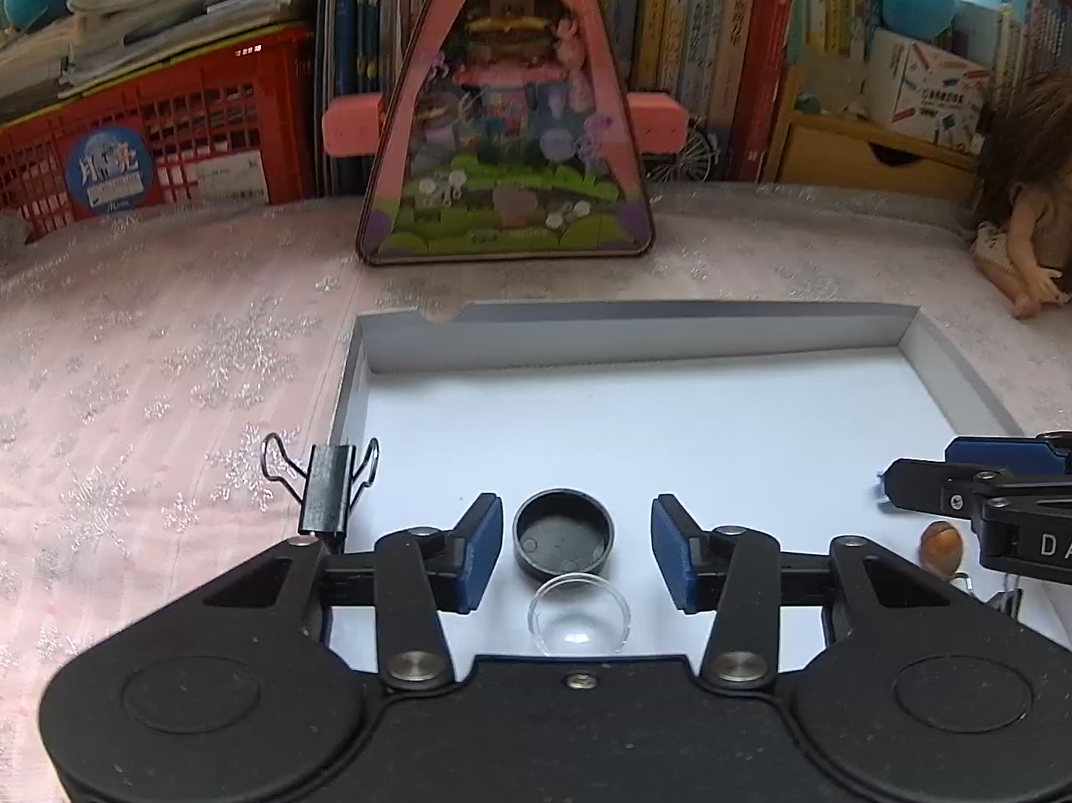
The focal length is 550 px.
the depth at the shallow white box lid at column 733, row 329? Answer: 26.4 cm
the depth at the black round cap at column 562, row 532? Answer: 18.1 cm
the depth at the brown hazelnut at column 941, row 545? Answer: 18.3 cm
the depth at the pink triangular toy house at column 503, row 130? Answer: 29.5 cm
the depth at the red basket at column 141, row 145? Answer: 30.1 cm
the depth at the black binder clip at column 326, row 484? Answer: 15.6 cm
